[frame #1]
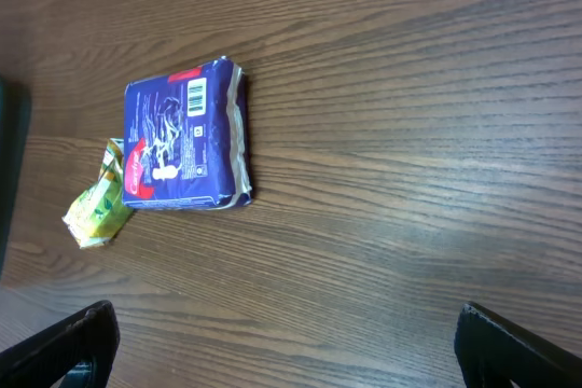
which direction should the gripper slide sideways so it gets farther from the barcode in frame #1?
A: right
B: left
A
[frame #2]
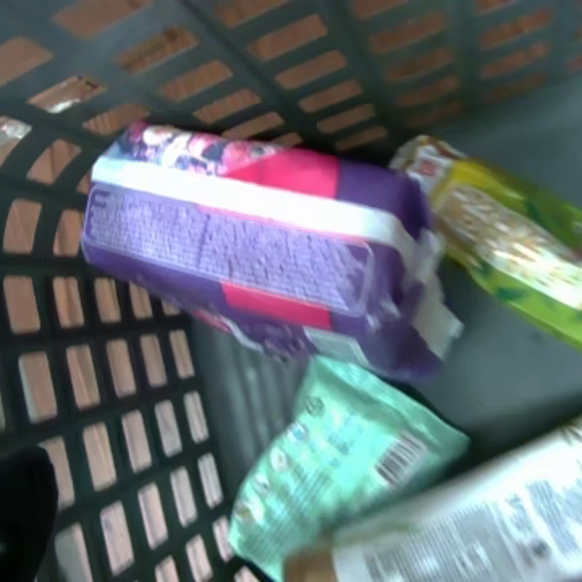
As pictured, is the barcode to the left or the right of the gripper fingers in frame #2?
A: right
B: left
A
